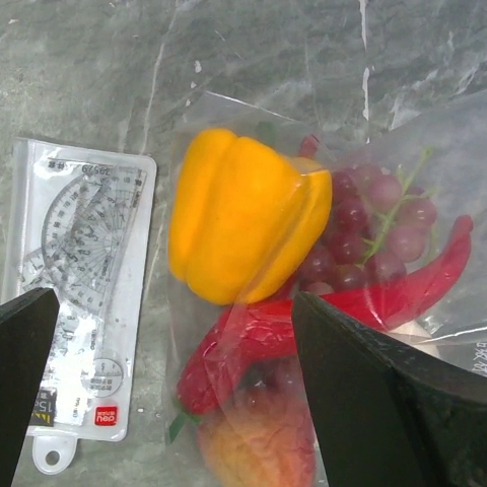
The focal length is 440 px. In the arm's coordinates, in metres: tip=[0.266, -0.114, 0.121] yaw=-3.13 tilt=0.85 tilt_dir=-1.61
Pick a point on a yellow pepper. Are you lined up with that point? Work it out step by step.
Yellow pepper: at (253, 200)
Where the gripper would land if lowered straight down: (170, 274)
Gap right in the picture ~ 0.034 m
Gap up in the picture ~ 0.036 m
Picture right, in the arm's axes = (cos(yaw), sin(yaw)) = (cos(-3.13), sin(-3.13)) = (-1.000, -0.012)
Picture up, in the arm's axes = (-sin(yaw), cos(yaw)) = (0.012, -1.000)
Move = gap right * picture right + gap up * picture up = 0.034 * (-1.000, -0.012) + 0.036 * (0.012, -1.000) = (-0.034, -0.036) m
Target = tip + move = (0.266, -0.114) + (-0.034, -0.036) = (0.232, -0.150) m
Length of the move = sqrt((-0.034)**2 + (-0.036)**2) = 0.050 m
Lined up (within 0.02 m)? 0.050 >= 0.02, so no
